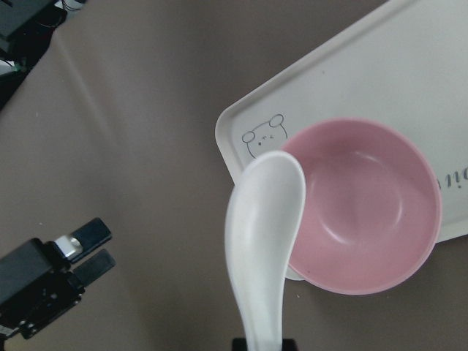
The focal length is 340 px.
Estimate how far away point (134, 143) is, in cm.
51.7
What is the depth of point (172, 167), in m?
0.483
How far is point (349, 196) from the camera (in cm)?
30.5
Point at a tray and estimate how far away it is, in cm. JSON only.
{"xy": [393, 69], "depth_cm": 32.2}
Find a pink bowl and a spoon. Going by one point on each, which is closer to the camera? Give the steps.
Pink bowl: at (371, 223), depth: about 29.6 cm
Spoon: at (265, 208), depth: about 16.3 cm
Comparison: 16.3 < 29.6
Closer to the camera: spoon
